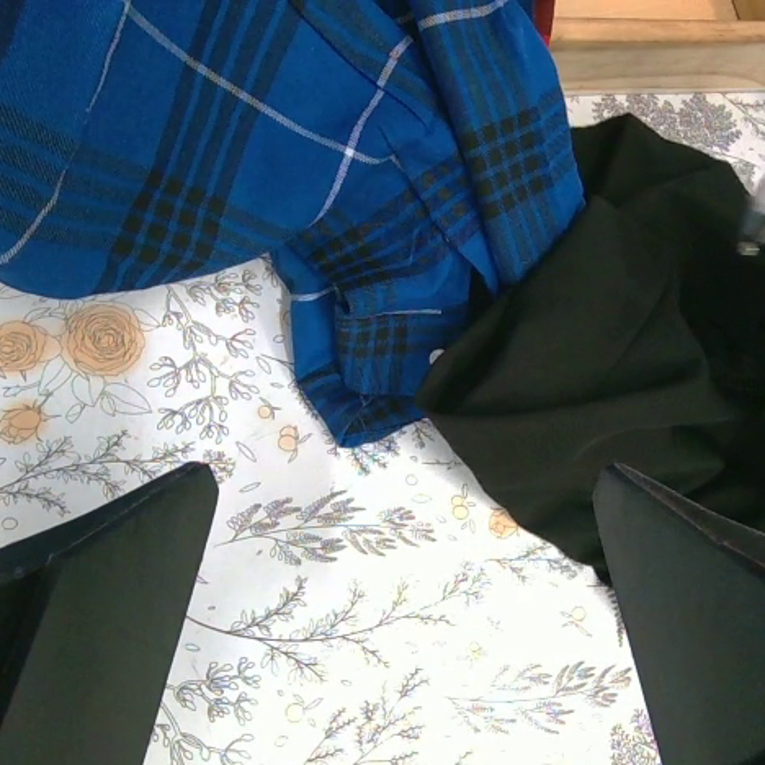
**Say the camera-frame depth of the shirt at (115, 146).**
21.3cm.

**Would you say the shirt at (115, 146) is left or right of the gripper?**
Left.

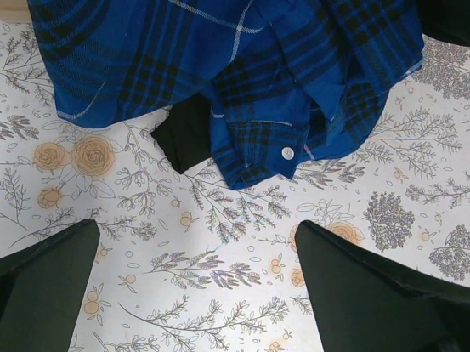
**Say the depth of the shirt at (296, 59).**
22.8cm.

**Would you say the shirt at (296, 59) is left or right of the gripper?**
Right.

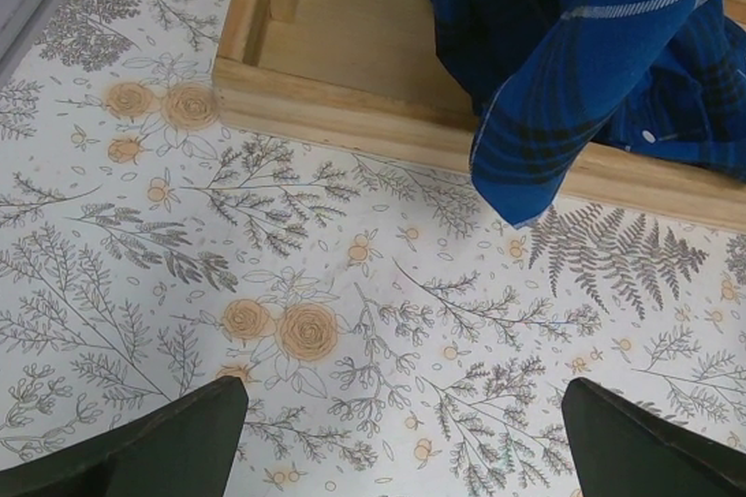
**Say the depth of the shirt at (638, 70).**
17.6cm.

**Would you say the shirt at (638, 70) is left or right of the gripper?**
Right.

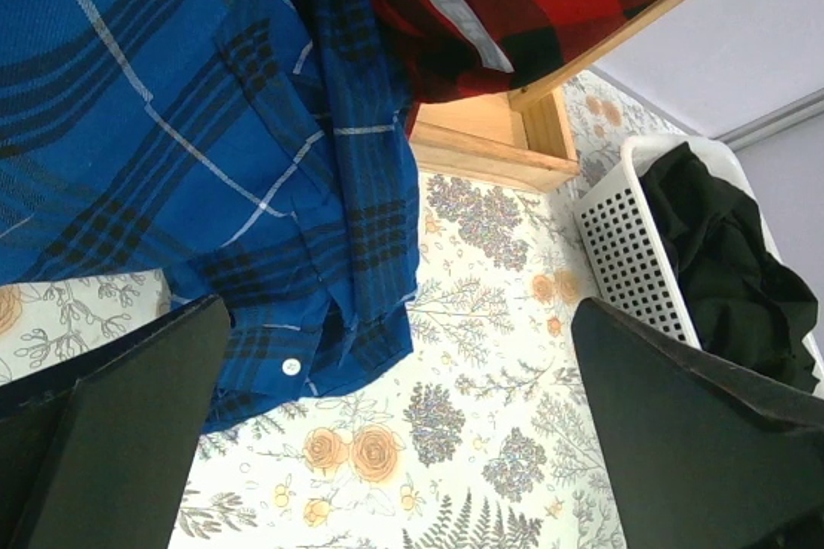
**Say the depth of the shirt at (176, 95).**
26.1cm.

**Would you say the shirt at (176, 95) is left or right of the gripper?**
Left.

